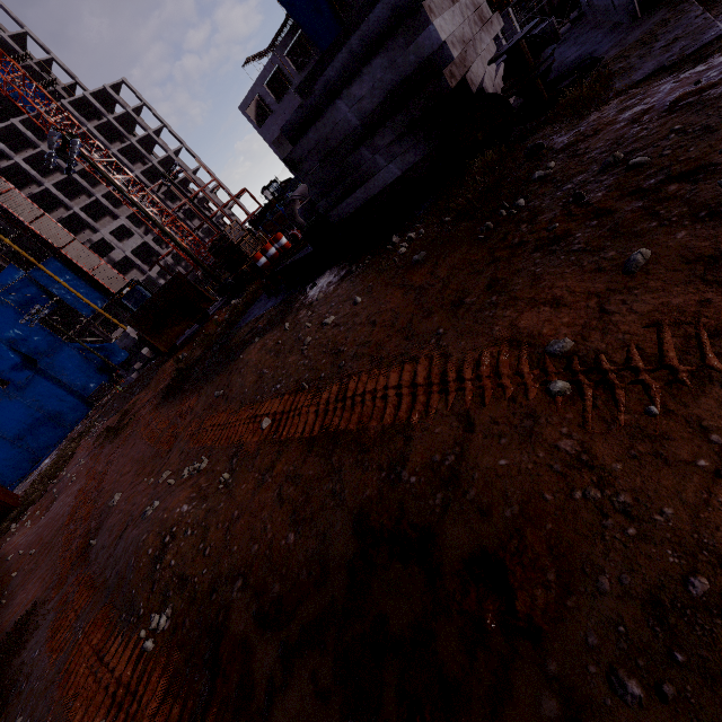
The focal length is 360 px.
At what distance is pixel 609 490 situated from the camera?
5.19ft

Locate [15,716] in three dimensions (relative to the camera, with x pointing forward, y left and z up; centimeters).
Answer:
(374, 358, -369)

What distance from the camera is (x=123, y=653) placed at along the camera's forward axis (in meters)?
3.21

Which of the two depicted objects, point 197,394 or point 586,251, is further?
point 197,394

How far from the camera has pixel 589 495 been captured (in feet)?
5.29

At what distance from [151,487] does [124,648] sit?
9.21ft

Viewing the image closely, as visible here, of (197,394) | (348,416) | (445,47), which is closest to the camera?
(348,416)

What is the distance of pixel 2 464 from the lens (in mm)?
39656

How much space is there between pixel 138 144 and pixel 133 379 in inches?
2011

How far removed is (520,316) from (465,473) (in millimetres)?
1362

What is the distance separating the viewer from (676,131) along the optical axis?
10.4 feet

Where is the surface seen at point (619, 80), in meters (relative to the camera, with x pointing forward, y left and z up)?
(4.71, -3.38, 3.66)

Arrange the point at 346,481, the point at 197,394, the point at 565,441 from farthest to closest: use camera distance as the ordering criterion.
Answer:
the point at 197,394 → the point at 346,481 → the point at 565,441

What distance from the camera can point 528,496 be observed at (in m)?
1.77

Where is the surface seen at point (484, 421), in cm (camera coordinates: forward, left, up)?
(227, -78, -38)

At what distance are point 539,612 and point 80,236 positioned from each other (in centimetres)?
7101

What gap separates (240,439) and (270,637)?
2.74m

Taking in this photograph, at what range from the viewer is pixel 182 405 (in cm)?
925

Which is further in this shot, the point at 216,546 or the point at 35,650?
the point at 35,650

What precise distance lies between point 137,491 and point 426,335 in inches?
222

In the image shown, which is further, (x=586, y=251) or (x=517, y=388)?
(x=586, y=251)

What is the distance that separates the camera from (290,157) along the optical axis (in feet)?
26.9

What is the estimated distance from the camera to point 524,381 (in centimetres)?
227
